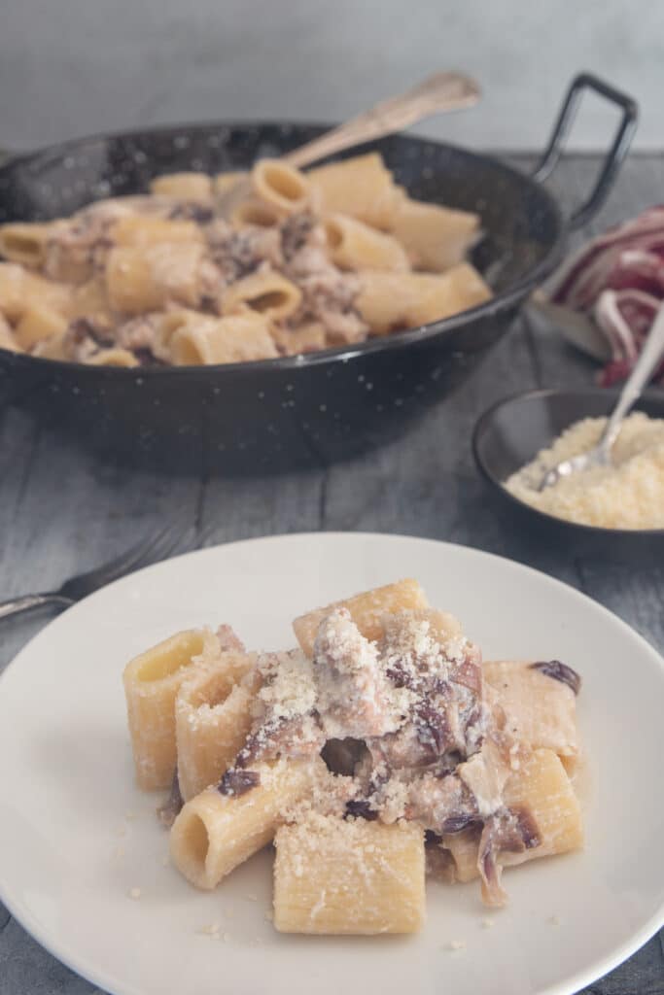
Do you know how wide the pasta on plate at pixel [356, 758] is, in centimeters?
12.4 cm
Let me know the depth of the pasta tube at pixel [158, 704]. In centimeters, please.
51.6 cm
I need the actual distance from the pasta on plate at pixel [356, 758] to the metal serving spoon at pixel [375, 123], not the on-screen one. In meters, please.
0.401 m
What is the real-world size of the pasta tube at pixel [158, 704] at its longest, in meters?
0.046 m
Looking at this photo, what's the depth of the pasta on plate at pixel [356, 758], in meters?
0.504 m
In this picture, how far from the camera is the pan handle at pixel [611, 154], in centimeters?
77.7 cm
